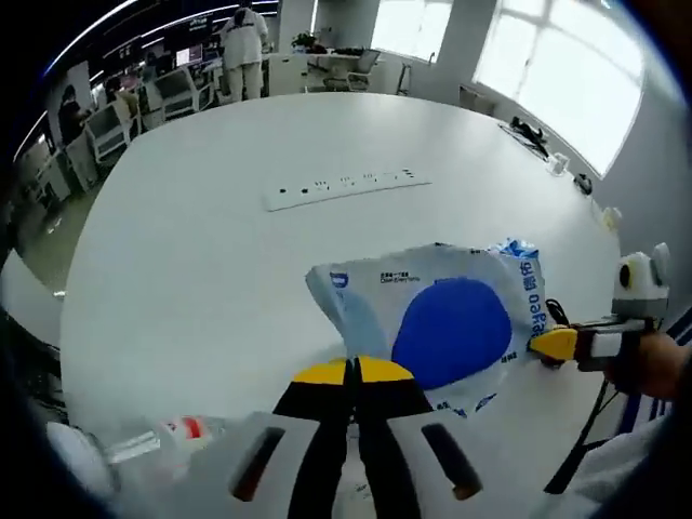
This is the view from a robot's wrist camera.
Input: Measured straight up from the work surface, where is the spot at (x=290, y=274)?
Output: about 0.0 cm
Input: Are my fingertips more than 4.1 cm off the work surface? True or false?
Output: true
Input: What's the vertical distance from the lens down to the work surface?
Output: about 22.1 cm
